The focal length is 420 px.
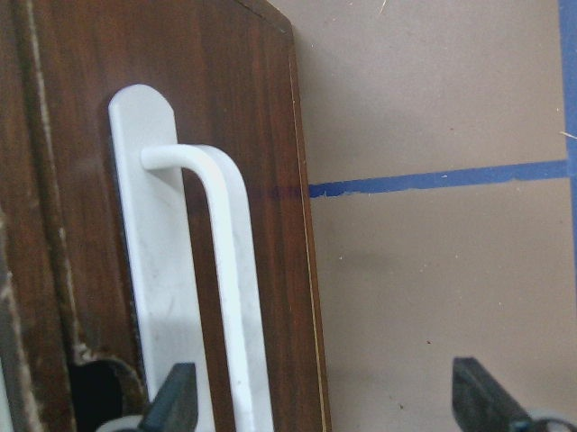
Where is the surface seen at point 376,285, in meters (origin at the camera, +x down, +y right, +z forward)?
(0.049, 0.056, 0.283)

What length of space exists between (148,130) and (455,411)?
0.144 metres

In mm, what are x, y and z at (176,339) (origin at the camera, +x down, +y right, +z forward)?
(45, -42, 149)

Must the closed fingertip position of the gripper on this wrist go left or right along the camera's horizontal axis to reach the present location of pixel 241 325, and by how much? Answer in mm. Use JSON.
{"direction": "left", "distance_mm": 27}

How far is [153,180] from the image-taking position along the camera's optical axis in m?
0.144

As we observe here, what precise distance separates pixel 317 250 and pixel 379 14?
0.160 metres

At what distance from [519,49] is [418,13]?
6.2 cm

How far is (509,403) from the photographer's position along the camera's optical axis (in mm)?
112

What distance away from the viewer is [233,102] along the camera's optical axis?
0.207 metres

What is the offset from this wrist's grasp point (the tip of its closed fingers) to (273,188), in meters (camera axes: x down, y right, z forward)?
(-0.074, -0.023, 0.083)

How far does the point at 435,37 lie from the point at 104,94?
199mm

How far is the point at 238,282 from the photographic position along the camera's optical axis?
13.1 cm

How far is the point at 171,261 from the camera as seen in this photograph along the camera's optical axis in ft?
0.489

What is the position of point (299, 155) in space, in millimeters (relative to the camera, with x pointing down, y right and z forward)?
(-39, 4, 281)

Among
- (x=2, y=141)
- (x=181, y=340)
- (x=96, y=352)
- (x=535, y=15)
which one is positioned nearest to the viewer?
(x=2, y=141)

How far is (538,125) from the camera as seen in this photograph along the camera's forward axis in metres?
0.233

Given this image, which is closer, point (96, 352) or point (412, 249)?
point (96, 352)

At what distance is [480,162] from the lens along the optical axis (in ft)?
0.813

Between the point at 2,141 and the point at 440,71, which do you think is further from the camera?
the point at 440,71

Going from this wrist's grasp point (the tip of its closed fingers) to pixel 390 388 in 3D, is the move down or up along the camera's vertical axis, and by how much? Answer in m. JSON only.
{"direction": "down", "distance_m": 0.061}

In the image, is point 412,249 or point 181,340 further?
point 412,249

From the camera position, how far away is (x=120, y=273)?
0.135 m

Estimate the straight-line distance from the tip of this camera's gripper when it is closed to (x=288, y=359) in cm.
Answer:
9.7

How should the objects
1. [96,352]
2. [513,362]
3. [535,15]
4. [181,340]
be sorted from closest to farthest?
[96,352], [181,340], [535,15], [513,362]

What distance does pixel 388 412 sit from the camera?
0.290 m

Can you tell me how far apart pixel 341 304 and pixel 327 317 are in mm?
15

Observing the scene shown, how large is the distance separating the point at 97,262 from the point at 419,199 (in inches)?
7.77
